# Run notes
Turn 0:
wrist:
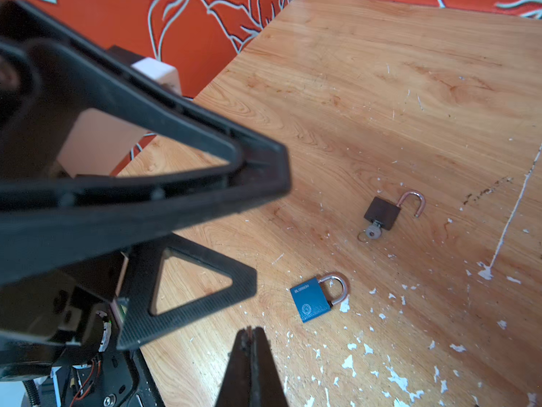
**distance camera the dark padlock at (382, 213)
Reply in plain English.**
It's about 30.9 centimetres away.

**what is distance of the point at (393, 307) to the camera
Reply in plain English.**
About 27.3 centimetres.

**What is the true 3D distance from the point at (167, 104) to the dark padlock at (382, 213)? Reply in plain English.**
That's roughly 29.7 centimetres.

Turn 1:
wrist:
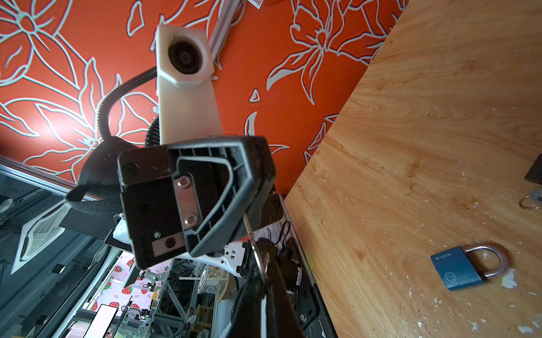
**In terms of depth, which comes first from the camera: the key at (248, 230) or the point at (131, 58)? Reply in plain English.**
The key at (248, 230), I think.

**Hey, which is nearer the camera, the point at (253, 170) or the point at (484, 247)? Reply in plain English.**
The point at (253, 170), I think.

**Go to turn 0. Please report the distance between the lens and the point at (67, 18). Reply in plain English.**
Maybe 37.1 centimetres.

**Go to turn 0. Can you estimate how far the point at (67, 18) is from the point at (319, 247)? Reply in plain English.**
They're about 52.3 centimetres apart.

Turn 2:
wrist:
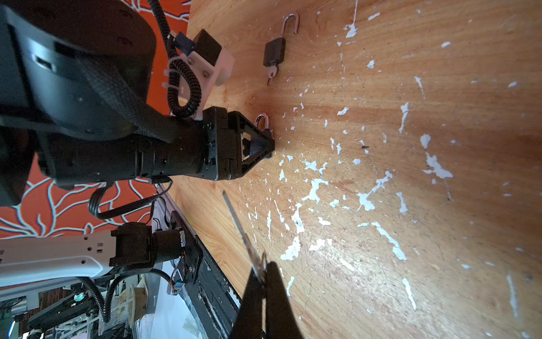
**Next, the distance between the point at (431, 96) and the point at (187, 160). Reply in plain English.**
Roughly 20.6 centimetres in a straight line.

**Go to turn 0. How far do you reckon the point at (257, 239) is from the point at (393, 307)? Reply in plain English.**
Approximately 17.7 centimetres.

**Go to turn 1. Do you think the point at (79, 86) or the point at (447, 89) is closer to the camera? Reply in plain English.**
The point at (447, 89) is closest.

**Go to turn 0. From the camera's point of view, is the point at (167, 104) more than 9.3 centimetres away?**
No.

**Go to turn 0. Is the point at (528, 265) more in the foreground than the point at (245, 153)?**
No.

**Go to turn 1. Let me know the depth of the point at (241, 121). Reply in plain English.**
Close to 63.5 centimetres.

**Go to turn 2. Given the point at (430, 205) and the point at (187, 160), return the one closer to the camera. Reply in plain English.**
The point at (430, 205).

